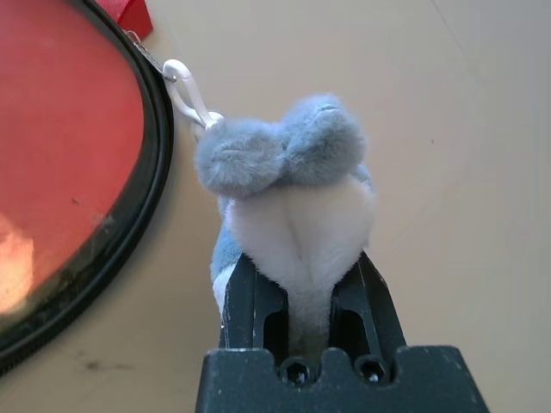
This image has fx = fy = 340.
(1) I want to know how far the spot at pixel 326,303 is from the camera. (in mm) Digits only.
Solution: 90
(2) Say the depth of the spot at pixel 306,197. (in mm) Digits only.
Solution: 84
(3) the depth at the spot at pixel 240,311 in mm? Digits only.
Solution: 84
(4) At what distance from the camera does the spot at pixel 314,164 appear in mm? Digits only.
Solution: 80
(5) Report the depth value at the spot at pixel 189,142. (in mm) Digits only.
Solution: 177
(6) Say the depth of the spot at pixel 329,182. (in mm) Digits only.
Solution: 83
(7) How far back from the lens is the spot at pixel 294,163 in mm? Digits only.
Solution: 80
